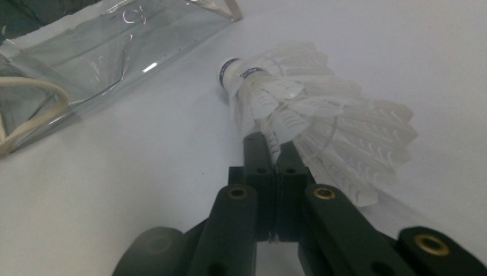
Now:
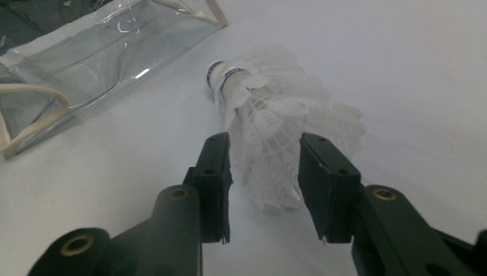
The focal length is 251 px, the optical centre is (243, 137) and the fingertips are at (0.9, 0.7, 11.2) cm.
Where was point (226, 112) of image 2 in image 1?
[243, 115]
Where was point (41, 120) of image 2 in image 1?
[39, 116]
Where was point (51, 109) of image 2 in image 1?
[49, 105]
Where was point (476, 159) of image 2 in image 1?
out of view
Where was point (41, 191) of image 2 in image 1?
[35, 195]
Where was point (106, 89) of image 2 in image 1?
[109, 84]
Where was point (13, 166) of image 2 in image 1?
[6, 166]
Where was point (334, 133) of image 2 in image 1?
[373, 140]
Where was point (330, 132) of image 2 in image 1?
[367, 139]
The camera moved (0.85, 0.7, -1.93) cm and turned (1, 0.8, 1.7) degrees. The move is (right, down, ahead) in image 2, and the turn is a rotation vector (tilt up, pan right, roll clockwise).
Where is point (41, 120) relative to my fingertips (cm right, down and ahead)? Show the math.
In image 1: (39, 116)
Lens distortion: small
With the camera's turn undone = (39, 116) rotated by (-1, -0.8, -1.7) degrees = (33, 126)
Disparity in x = 33 - 41 = -8 px, too small to triangulate
Estimated depth: about 21.6 cm
Right of the camera: about -17.6 cm
Down from the camera: about -1.5 cm
From the fingertips = (right, down, depth) - fingertips = (-17.6, -1.5, 21.6) - (0.9, 0.7, 11.2) = (-18.5, -2.2, 10.4) cm
Between the fingers? no
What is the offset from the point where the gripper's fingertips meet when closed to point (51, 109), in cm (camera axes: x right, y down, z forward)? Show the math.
In image 1: (49, 105)
Lens distortion: small
With the camera's turn undone = (49, 105) rotated by (-1, -0.8, -1.7) degrees = (43, 115)
Disparity in x = 43 - 51 = -8 px, too small to triangulate
Estimated depth: about 22.3 cm
Right of the camera: about -17.3 cm
Down from the camera: about -2.5 cm
From the fingertips = (right, down, depth) - fingertips = (-17.3, -2.5, 22.3) - (0.9, 0.7, 11.2) = (-18.2, -3.2, 11.1) cm
Between the fingers? no
